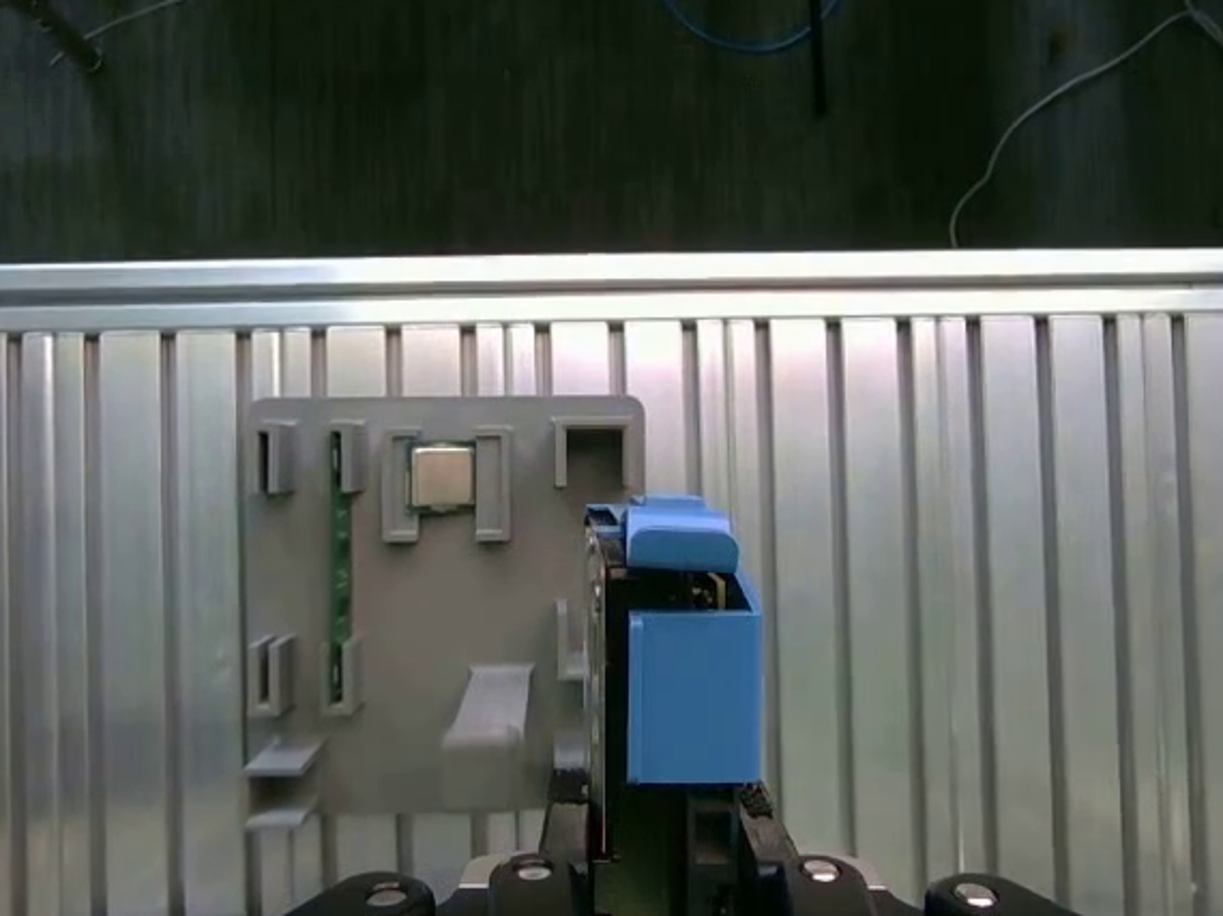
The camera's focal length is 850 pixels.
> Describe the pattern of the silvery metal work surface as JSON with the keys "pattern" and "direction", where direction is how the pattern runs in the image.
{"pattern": "grooves", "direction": "vertical"}
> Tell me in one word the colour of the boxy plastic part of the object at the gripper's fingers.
Blue
> How wide is the small chip at (443, 479), so I know how far to open the claw? In millimeters, please.
~31 mm
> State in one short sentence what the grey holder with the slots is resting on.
The grey holder is resting on a grooved metal surface.
